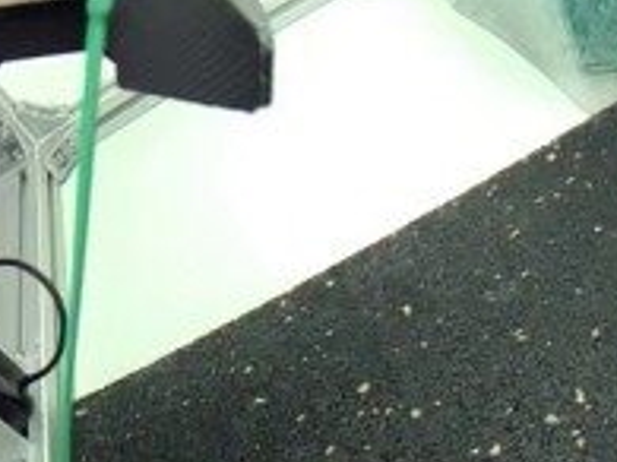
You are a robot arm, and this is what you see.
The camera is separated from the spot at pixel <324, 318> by 17 in.
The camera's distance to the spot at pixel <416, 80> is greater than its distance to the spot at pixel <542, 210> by 6 in.
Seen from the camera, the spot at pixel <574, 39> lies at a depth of 17 in.
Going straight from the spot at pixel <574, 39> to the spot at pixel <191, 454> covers 14 in.
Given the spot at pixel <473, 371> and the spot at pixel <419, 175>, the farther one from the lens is the spot at pixel <419, 175>.
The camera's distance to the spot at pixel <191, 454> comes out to 16 in.
